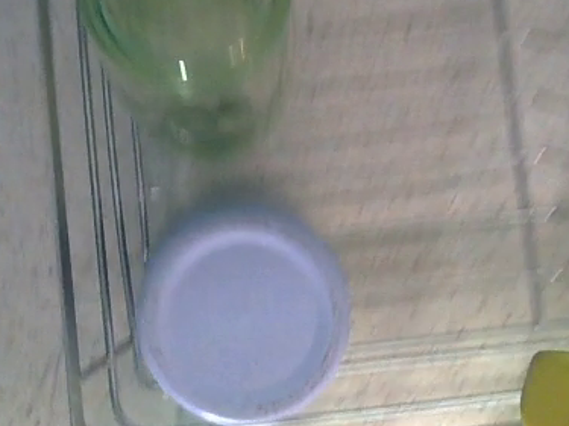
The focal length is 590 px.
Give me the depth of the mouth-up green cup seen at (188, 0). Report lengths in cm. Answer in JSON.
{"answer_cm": 15.6}
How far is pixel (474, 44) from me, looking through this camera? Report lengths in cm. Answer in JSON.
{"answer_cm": 33.1}
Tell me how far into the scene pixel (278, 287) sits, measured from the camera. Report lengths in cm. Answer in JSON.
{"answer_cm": 16.8}
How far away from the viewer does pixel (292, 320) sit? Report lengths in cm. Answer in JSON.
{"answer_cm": 16.9}
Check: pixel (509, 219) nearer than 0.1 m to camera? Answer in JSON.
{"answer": false}
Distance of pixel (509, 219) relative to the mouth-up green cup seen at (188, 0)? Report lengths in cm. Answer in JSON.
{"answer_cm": 24.1}
